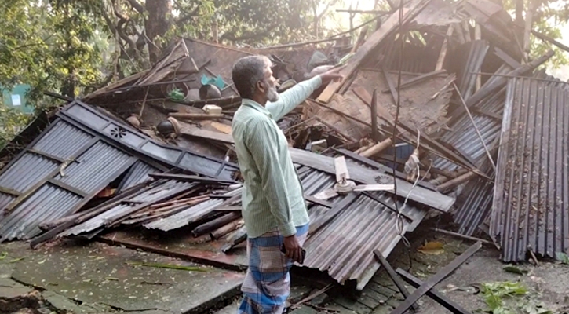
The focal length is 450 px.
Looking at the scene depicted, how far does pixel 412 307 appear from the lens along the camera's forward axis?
11.9 feet

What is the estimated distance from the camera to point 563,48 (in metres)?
7.68

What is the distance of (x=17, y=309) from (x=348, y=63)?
5.87 metres

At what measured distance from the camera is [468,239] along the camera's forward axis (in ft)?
16.3

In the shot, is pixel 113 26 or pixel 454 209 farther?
pixel 113 26

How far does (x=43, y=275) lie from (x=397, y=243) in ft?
11.0

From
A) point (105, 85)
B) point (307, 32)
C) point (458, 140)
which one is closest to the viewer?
point (458, 140)

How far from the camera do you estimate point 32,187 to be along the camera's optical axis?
645 cm

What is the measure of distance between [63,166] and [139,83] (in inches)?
100

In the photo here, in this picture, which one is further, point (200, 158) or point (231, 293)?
point (200, 158)

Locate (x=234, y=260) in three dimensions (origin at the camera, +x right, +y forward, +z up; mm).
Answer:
(-451, 4000, -927)

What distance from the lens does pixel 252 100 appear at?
2656mm

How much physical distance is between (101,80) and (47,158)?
5603 millimetres

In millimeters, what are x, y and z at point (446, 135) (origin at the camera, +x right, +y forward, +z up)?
(2475, 6781, 329)

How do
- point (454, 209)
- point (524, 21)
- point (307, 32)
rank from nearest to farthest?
point (454, 209), point (524, 21), point (307, 32)

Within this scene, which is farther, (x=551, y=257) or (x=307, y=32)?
(x=307, y=32)

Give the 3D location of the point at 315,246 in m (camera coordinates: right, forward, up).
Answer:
(0.28, 4.01, -0.81)

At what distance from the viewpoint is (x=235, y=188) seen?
5637mm

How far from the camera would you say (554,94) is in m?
6.41

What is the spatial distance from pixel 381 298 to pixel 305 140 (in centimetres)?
342

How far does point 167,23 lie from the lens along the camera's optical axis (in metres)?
12.6

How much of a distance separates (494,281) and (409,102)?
3706 millimetres

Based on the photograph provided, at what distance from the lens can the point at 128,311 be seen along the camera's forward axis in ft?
10.9
